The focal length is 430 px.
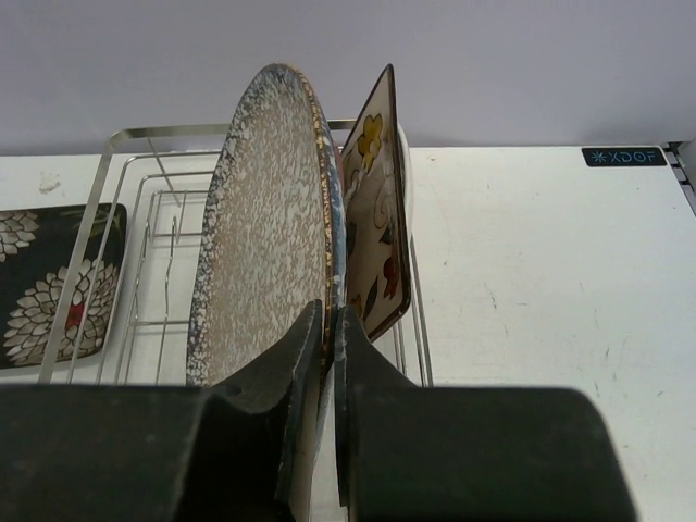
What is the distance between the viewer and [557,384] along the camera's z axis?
0.436 m

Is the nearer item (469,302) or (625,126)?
(469,302)

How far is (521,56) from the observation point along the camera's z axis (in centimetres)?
47.2

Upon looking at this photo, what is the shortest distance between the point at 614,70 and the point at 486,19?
0.583ft

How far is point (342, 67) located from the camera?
48.4 cm

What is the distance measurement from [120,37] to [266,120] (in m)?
0.307

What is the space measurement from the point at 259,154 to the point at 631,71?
472 millimetres

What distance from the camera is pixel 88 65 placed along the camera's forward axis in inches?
18.54

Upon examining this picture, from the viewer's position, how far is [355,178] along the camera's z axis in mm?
391

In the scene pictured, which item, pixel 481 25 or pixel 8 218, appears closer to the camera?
pixel 481 25

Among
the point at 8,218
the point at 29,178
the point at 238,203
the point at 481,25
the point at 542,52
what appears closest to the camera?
the point at 238,203

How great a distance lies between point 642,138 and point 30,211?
80.2cm

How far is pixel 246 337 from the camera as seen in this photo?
9.23 inches

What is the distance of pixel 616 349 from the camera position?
1.482 feet

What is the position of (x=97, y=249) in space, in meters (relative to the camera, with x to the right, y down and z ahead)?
(-0.296, -0.021, 0.498)

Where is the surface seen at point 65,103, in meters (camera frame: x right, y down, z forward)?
(-0.347, -0.201, 0.517)

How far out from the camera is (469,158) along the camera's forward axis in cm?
57.5

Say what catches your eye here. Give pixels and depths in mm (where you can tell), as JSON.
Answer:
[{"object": "black floral square plate", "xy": [54, 282]}, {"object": "silver wire dish rack", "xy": [120, 136]}, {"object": "cream floral square plate", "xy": [380, 218], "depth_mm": 311}, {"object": "large grey speckled plate", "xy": [266, 218]}]
